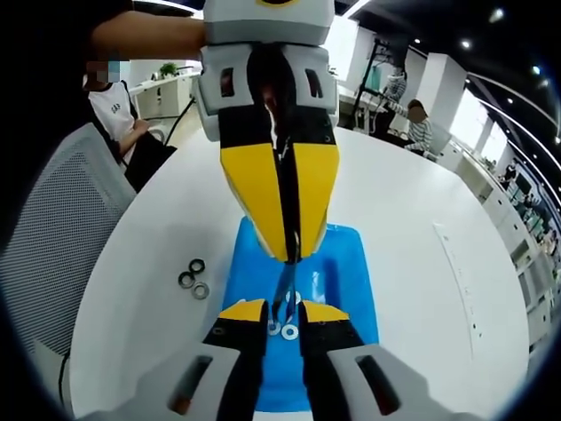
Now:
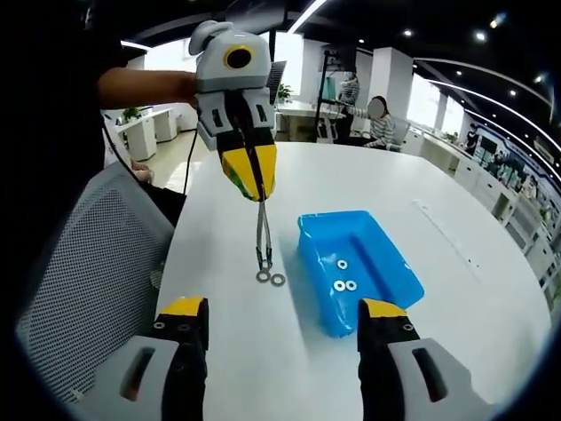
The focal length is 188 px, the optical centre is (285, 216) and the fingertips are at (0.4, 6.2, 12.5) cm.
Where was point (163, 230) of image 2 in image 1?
[124, 204]
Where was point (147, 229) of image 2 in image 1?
[105, 204]
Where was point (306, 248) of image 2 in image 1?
[247, 259]
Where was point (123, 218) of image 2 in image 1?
[83, 190]
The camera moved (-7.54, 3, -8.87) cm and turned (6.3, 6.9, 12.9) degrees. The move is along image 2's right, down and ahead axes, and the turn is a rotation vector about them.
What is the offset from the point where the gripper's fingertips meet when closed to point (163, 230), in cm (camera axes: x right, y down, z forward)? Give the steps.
Same point in image 1: (124, 204)
Lens distortion: too large to triangulate
Estimated depth ≈ 27.8 cm
Right of the camera ≈ -21.3 cm
Down from the camera ≈ 2.4 cm
Offset = (right, down, depth) - fingertips = (-21.3, 2.4, 27.8) - (0.4, 6.2, 12.5) = (-21.7, -3.8, 15.3) cm
Would the fingertips close on that exact spot? no
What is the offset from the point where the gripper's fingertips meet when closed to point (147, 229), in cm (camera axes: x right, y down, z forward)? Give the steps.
Same point in image 1: (105, 204)
Lens distortion: too large to triangulate
Estimated depth ≈ 24.3 cm
Right of the camera ≈ -22.2 cm
Down from the camera ≈ 2.0 cm
Offset = (right, down, depth) - fingertips = (-22.2, 2.0, 24.3) - (0.4, 6.2, 12.5) = (-22.6, -4.2, 11.8) cm
Would the fingertips close on that exact spot? no
